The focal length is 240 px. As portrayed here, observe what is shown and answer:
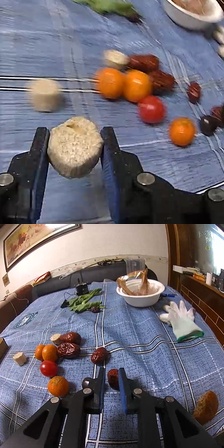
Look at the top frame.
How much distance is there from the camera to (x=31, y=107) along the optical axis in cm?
22.1

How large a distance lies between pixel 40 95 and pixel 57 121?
0.103 feet

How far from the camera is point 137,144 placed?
0.784 feet

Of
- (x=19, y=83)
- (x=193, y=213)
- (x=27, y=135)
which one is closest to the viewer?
(x=193, y=213)

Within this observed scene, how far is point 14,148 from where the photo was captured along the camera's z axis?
0.190 m

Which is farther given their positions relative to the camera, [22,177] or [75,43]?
[75,43]

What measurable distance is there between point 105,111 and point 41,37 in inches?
5.20

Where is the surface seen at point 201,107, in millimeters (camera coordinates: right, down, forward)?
(125, -2, 311)

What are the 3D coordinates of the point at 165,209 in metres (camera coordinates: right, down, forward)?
(0.018, 0.032, 0.070)

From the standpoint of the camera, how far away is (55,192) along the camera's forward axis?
0.180 metres

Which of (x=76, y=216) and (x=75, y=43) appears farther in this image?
(x=75, y=43)

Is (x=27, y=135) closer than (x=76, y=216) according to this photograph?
No

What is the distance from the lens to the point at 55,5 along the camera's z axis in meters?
0.346

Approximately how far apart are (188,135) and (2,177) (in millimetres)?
204

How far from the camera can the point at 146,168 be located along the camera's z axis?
0.222 metres

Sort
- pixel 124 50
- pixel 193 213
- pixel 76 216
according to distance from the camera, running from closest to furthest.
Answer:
1. pixel 193 213
2. pixel 76 216
3. pixel 124 50

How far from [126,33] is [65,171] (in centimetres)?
28.0

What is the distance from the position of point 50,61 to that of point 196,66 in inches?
9.32

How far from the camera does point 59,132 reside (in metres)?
0.109

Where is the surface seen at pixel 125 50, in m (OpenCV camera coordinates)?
(0.021, -0.089, 0.333)

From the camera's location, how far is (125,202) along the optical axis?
0.252 ft

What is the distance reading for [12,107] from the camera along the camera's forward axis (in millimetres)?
213

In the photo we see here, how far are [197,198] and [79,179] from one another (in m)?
0.131
